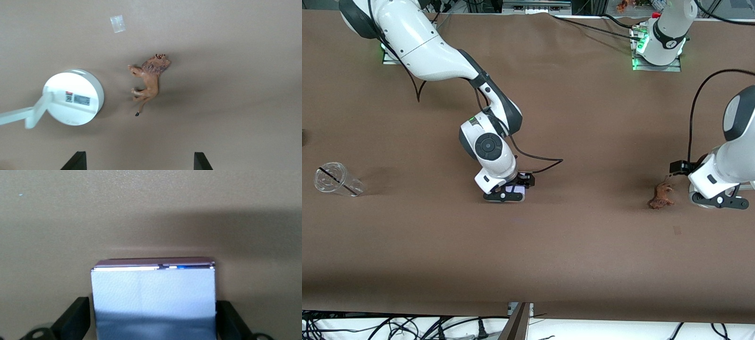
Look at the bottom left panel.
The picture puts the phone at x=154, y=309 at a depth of 13.1cm.
